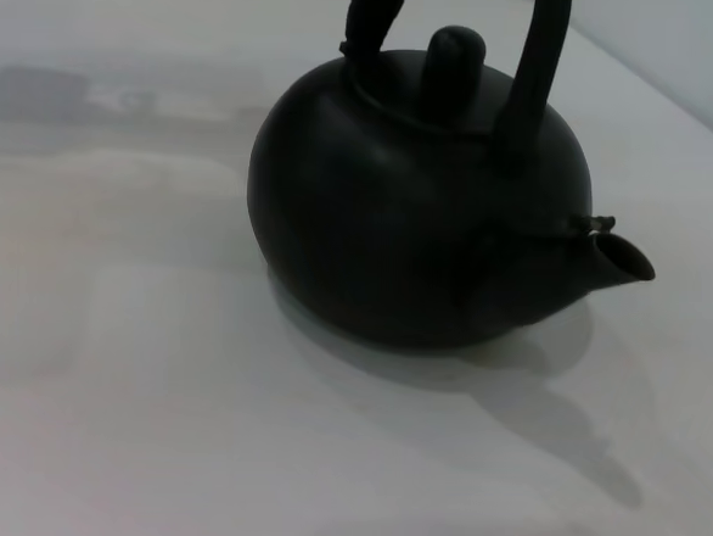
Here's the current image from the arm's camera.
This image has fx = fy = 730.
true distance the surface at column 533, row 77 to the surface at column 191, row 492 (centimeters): 16
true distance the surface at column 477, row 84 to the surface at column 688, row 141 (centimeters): 30
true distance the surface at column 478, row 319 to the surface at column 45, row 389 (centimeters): 14
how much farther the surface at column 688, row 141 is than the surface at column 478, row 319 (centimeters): 26
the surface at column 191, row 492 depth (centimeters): 21
